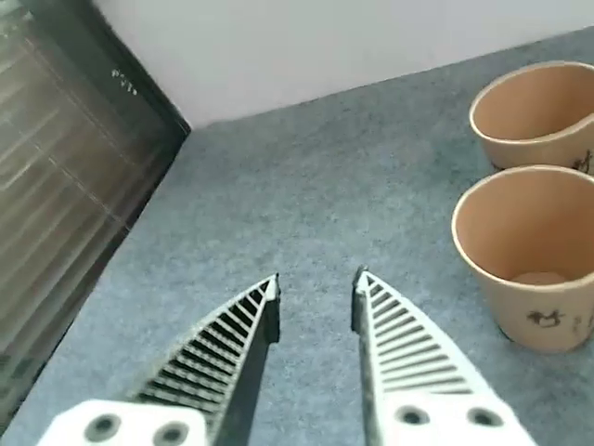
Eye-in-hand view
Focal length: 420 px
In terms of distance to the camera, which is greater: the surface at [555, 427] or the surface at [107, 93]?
surface at [107, 93]
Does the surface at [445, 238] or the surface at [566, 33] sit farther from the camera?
surface at [566, 33]
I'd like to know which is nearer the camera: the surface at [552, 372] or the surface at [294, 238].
surface at [552, 372]
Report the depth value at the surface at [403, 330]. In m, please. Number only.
0.103
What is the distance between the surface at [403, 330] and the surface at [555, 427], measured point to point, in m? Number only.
0.205
